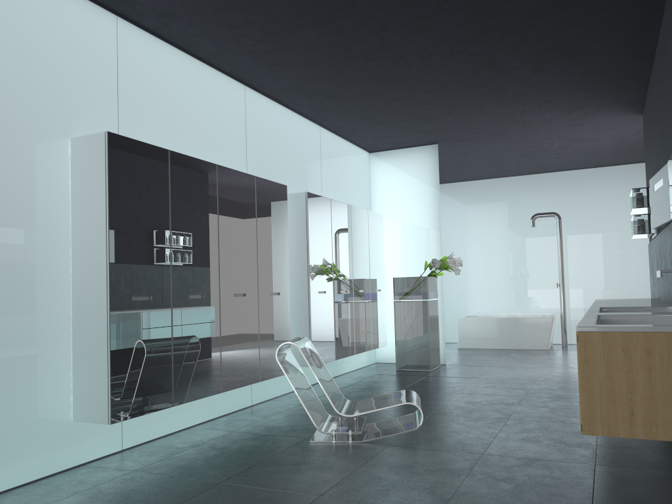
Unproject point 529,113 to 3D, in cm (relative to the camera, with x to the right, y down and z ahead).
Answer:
(280, -219, 844)

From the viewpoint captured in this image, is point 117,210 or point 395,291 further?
point 395,291

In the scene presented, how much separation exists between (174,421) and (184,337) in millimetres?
967

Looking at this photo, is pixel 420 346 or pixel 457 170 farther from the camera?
pixel 457 170

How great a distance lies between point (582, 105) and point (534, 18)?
10.2 feet

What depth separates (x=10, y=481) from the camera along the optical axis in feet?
13.2

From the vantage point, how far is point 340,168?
30.6 feet

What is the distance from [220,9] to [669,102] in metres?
4.14

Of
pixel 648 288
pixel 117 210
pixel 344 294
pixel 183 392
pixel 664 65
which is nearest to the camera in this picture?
pixel 117 210

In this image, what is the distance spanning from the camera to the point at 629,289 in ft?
39.7

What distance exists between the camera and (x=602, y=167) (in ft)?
40.6

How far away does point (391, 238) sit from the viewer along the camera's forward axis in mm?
10295

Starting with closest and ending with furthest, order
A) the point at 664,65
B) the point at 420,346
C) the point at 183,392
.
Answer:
1. the point at 183,392
2. the point at 664,65
3. the point at 420,346

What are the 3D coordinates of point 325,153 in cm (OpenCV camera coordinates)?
(-15, -169, 886)

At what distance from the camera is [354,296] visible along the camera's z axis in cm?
859

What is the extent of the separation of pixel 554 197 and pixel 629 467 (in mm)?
9538

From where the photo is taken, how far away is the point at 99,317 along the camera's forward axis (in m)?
4.41

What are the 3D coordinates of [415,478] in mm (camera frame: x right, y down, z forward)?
(544, 1472, 4000)

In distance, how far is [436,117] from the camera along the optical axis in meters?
8.50

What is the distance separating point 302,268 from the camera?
7379 mm

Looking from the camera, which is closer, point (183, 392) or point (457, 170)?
point (183, 392)

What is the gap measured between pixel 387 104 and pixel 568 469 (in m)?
5.26

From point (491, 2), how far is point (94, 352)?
14.5 feet
